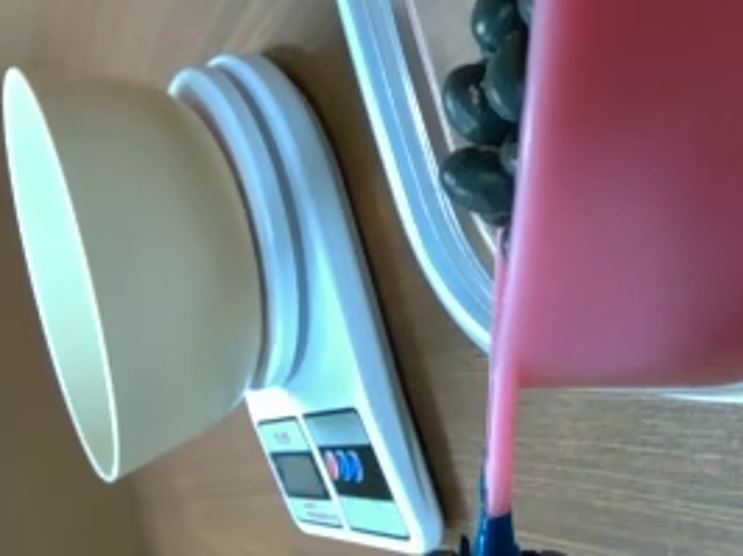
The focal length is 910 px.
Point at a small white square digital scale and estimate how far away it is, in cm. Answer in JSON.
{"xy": [328, 406], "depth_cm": 36.8}
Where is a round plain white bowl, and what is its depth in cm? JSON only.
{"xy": [129, 196], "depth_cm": 30.5}
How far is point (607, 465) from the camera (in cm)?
25.6
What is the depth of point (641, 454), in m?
0.242
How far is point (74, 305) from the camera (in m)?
0.430
